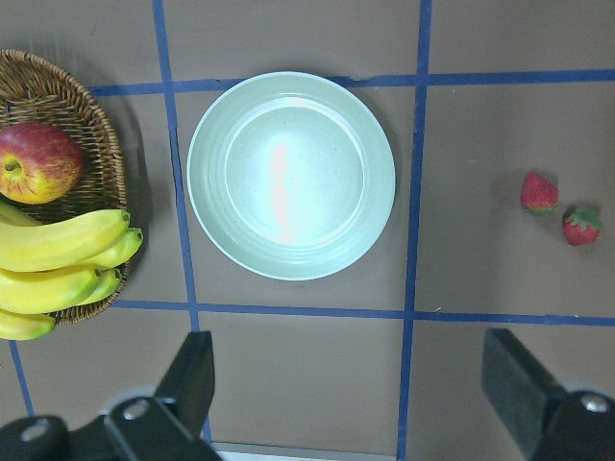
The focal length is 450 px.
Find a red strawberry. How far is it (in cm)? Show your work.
Location: (539, 194)
Edge pixels: (535, 214), (544, 177)
Apparent size = √((544 − 535)² + (214 − 177)²) = 38 px
Actual size ≈ 3.4 cm
Depth = focal length × actual size ÷ apparent size = 450 × 3.4 ÷ 38 = 40.3 cm
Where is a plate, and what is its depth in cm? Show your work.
Location: (291, 168)
Edge pixels: (187, 176), (394, 176)
Apparent size = 394 − 187 = 207 px
Actual size ≈ 19.6 cm
Depth = focal length × actual size ÷ apparent size = 450 × 19.6 ÷ 207 = 42.6 cm
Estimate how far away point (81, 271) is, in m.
0.42
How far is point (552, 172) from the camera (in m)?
0.41
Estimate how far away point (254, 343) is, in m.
0.51
